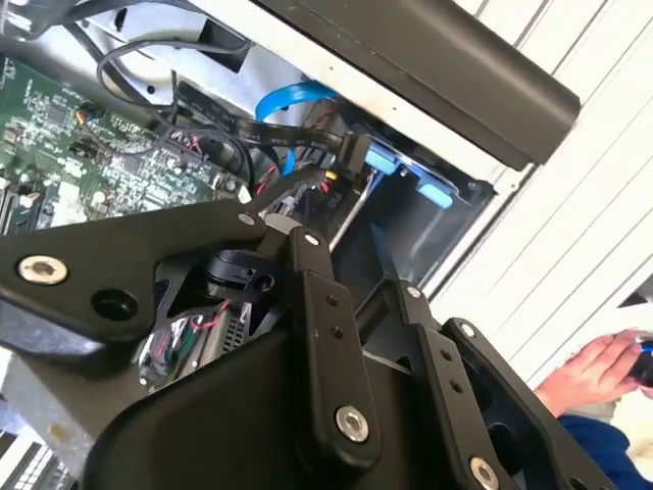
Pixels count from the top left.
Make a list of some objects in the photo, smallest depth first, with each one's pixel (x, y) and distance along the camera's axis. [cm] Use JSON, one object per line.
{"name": "black cable", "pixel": [246, 130], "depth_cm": 13.4}
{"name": "black cable", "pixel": [130, 47], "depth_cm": 19.9}
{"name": "black cable", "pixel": [245, 156], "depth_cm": 30.6}
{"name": "green circuit board", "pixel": [52, 174], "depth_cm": 30.7}

